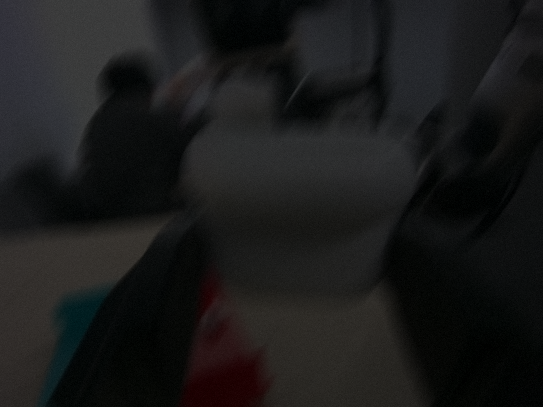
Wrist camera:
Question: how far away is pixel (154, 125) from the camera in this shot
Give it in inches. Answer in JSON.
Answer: {"result_in": 39.0}

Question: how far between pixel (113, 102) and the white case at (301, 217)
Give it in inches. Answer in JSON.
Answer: {"result_in": 43.7}

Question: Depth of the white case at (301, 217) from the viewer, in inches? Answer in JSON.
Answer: {"result_in": 3.1}

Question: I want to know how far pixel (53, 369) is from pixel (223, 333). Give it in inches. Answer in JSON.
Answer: {"result_in": 6.8}

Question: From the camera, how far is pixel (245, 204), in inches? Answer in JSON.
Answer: {"result_in": 3.0}

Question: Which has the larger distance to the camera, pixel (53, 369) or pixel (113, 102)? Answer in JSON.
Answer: {"result": "pixel (113, 102)"}

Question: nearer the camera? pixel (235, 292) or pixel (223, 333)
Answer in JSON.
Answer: {"result": "pixel (235, 292)"}

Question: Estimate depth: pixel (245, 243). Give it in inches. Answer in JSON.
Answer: {"result_in": 3.5}

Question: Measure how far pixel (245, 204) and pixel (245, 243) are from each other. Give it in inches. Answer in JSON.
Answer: {"result_in": 0.7}

